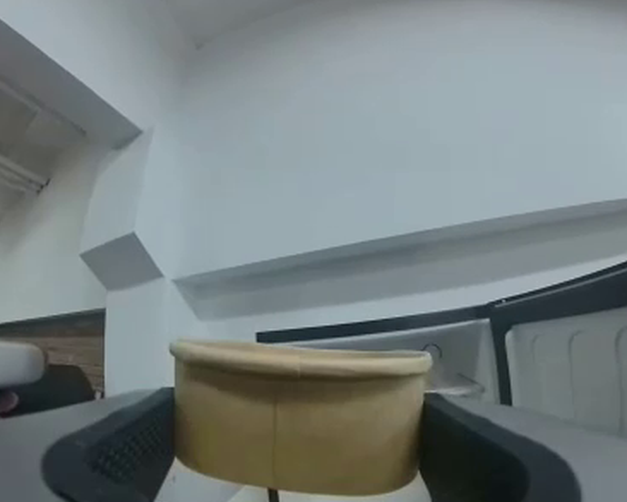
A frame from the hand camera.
the spot at column 220, row 266 depth beyond the container @ column 297, row 417	0.80 m.
